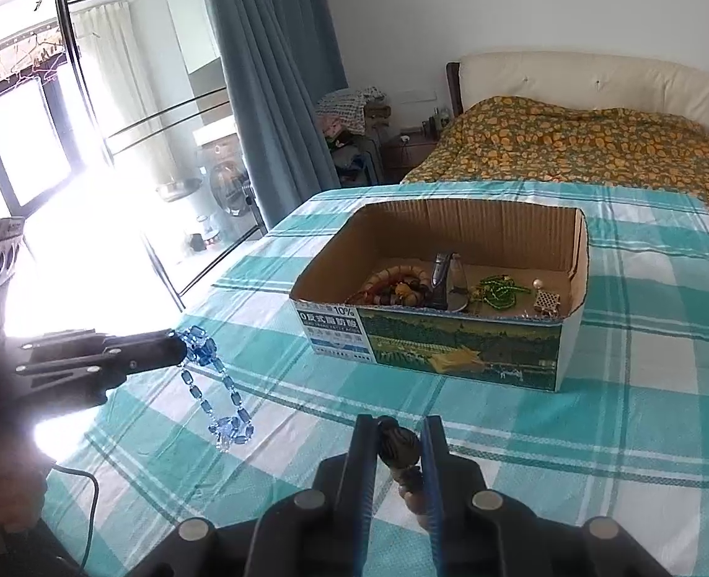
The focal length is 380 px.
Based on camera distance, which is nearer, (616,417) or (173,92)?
(616,417)

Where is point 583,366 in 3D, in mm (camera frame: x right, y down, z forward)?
(218, 72, 311)

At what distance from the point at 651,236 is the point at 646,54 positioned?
2.085 metres

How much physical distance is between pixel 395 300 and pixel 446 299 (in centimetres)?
6.0

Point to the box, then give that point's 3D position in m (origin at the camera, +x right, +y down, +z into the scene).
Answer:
(434, 342), at (0.072, 0.049, 0.336)

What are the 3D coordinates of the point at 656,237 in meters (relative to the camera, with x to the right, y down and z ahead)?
(0.447, -0.090, 0.439)

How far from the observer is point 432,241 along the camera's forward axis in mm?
507

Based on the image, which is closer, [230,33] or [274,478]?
[274,478]

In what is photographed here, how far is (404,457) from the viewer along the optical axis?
0.113m

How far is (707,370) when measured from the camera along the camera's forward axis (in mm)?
246

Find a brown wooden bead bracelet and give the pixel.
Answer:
(400, 448)

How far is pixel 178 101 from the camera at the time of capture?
2642 millimetres

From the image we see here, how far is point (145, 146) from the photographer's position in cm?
269.1

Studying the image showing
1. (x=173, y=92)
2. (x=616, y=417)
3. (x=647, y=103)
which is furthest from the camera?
(x=173, y=92)

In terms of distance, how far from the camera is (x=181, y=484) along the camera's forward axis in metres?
0.328

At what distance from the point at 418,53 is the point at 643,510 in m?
2.686

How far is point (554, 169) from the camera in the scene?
1458mm

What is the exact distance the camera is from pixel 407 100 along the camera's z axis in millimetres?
2454

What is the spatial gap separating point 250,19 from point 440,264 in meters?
1.910
